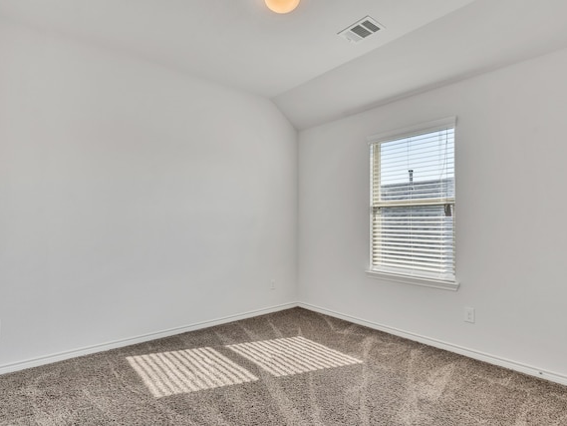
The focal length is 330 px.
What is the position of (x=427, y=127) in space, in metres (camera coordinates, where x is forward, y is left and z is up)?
(3.00, -1.30, 0.77)

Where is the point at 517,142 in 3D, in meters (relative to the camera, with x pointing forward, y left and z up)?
(2.49, -1.75, 0.53)

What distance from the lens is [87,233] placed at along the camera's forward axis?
266 cm

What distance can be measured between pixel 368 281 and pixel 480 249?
3.77ft

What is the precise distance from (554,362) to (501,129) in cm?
171

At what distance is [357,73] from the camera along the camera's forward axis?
3.11m

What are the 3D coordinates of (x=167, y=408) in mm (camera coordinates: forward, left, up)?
(1923, 681, -1150)

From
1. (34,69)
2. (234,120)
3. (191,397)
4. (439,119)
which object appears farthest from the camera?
(234,120)

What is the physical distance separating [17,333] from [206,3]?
8.87 ft

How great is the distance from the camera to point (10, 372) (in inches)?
90.6

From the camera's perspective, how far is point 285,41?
2.70m

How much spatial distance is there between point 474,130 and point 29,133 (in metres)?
3.46

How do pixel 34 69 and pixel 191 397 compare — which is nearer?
pixel 191 397

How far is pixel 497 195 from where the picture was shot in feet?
8.50

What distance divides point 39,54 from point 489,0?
3.19 meters

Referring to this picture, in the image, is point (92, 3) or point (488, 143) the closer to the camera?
point (92, 3)

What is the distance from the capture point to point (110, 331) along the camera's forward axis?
9.09 feet

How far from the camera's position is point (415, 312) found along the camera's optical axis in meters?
3.08

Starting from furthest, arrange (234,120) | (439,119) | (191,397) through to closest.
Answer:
(234,120) > (439,119) > (191,397)

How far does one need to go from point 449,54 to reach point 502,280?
1.80 m

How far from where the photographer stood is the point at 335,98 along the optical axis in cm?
352

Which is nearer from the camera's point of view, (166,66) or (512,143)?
(512,143)

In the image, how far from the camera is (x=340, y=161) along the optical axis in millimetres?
3779
